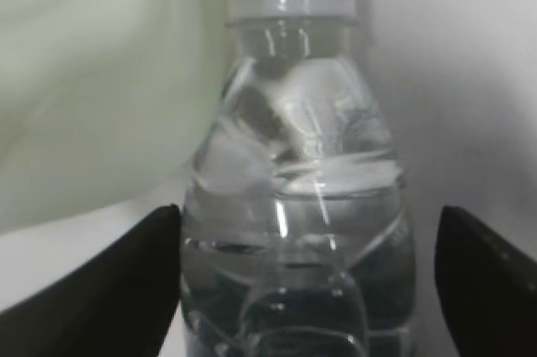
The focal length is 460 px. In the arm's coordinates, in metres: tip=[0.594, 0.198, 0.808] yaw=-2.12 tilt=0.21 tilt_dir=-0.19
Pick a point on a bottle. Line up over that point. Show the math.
Bottle: at (296, 164)
Spot straight below the gripper: (308, 252)
Offset right in the image ≈ -0.002 m
Offset up in the image ≈ 0.028 m
Image right, in the arm's axes = (cos(yaw), sin(yaw)) = (cos(-2.12), sin(-2.12)) = (-0.522, -0.853)
Image up, in the arm's axes = (-sin(yaw), cos(yaw)) = (0.853, -0.522)
Move = offset right × image right + offset up × image up = -0.002 × (-0.522, -0.853) + 0.028 × (0.853, -0.522) = (0.025, -0.013) m
Goal = tip + move = (0.594, 0.198) + (0.025, -0.013) = (0.619, 0.185) m
Distance to move = √(0.025² + (-0.013)²) = 0.028 m
Lined up to begin with (within 0.02 m)? 0.028 ≥ 0.02, so no
